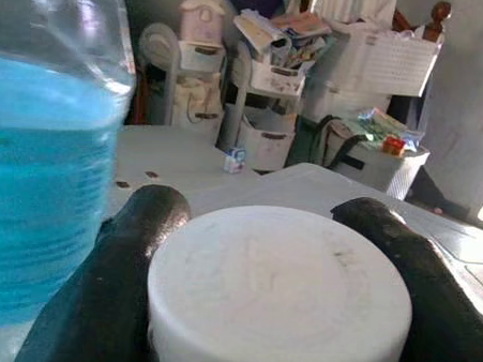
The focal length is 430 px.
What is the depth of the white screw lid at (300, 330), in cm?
5.6
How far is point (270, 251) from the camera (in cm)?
6.4
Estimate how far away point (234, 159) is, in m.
1.134
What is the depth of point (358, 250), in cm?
6.5
